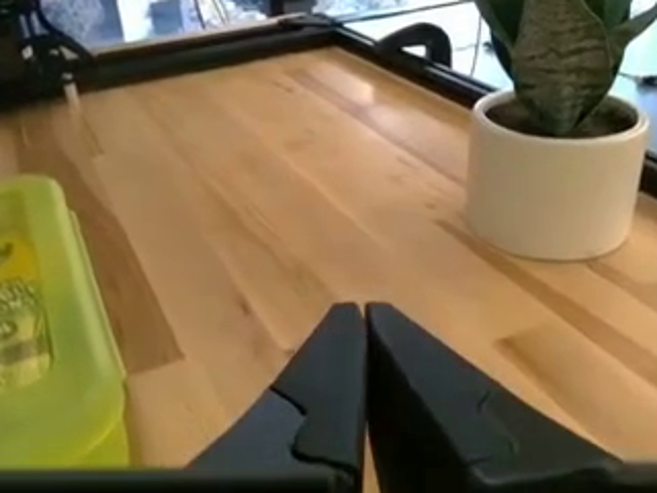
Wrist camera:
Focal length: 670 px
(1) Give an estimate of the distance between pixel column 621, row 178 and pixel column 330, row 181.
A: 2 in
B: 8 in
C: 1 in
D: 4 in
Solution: B
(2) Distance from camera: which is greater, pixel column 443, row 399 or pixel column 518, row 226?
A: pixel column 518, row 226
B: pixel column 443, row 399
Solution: A
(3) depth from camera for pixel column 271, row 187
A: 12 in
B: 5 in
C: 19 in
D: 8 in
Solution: C
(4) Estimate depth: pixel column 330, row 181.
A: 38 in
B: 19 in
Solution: B
